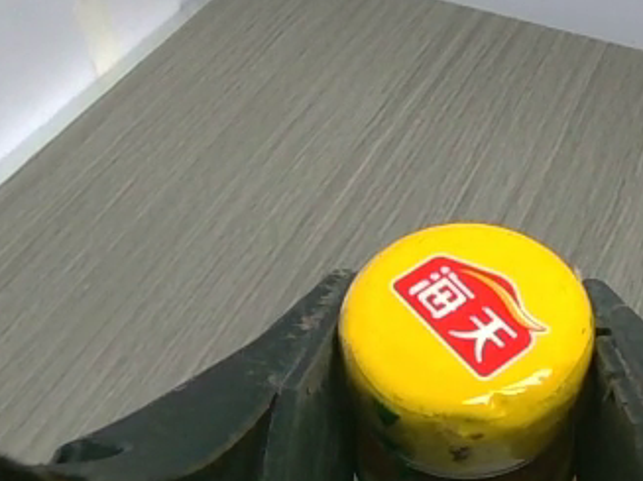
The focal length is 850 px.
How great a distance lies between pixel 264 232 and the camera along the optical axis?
381 mm

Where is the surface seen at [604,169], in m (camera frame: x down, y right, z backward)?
(-0.033, 0.133, -0.381)

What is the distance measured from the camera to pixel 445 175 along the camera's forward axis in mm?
391

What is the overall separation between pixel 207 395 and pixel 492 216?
0.290m

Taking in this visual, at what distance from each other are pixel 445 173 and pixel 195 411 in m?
0.312

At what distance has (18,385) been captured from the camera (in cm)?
34.4

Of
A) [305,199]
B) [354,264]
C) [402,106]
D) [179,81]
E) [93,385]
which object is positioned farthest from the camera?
[179,81]

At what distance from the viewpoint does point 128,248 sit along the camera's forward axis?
0.384 metres

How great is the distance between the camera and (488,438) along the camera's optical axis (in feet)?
0.328

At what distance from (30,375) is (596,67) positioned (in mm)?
301

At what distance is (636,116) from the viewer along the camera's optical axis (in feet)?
1.318

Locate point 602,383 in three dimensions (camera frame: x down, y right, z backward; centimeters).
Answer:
(1.7, 3.3, -9.7)

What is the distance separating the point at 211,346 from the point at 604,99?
22.7 centimetres

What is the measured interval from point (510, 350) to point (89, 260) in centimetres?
30.4

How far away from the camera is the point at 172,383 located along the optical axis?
1.099 feet

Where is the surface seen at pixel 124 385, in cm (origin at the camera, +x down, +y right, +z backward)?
(5.4, -7.1, -33.7)

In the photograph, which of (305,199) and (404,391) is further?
(305,199)

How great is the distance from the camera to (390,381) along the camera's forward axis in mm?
103

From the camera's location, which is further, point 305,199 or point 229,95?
point 229,95

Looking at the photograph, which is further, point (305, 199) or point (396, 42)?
point (396, 42)

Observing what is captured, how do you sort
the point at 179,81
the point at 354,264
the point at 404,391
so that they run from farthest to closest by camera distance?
the point at 179,81
the point at 354,264
the point at 404,391

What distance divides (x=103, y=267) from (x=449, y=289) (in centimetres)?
29.0

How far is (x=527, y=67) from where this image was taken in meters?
0.436
